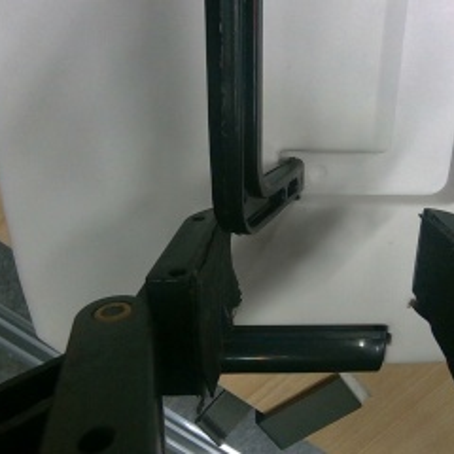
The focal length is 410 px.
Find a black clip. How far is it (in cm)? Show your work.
Pixel: (303, 347)
Opposite edges: (305, 326), (305, 371)
Apparent size = 371 - 326 = 45 px
Real size ≈ 1.7 cm
Distance from the camera = focal length * real size / apparent size = 410 * 1.7 / 45 = 15.5 cm
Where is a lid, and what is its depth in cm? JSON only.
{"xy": [360, 86], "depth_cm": 12.2}
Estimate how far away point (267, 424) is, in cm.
18.2
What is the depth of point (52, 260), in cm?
13.4
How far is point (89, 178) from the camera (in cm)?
12.7
